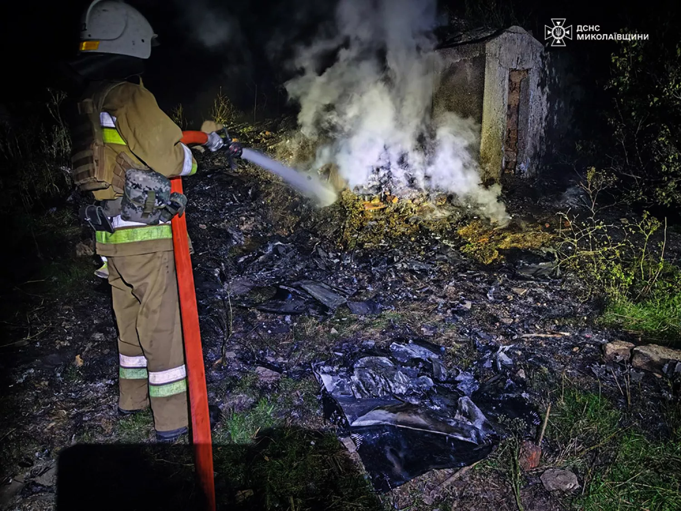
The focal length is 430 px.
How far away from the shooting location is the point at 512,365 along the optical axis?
138 inches

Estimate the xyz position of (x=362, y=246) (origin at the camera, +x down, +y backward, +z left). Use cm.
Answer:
(-12, -552, -27)

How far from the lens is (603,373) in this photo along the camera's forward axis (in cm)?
341

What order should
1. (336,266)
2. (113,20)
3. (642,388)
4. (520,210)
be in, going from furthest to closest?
(520,210)
(336,266)
(642,388)
(113,20)

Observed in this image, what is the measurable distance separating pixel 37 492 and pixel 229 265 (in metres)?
2.92

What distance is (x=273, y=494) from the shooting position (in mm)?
2486

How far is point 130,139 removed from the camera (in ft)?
8.45

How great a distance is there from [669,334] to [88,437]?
4.65m

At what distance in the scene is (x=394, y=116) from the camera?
261 inches

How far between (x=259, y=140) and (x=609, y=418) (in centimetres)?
662

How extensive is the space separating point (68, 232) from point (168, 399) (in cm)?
390

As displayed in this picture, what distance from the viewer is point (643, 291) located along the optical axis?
420 centimetres

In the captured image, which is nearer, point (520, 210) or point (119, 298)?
point (119, 298)

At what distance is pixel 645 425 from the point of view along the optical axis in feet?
9.54

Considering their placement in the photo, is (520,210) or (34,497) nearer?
(34,497)

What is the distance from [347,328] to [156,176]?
2.21 m

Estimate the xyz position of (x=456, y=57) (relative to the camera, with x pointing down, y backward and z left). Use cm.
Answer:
(-297, -652, -175)

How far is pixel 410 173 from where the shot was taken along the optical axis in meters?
6.62

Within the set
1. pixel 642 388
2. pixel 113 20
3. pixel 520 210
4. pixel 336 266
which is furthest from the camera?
pixel 520 210

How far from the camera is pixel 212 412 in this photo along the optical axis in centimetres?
310

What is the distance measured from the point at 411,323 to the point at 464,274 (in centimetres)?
115

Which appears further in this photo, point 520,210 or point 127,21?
point 520,210

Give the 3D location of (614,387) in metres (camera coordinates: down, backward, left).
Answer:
(0.99, -3.27, -2.06)
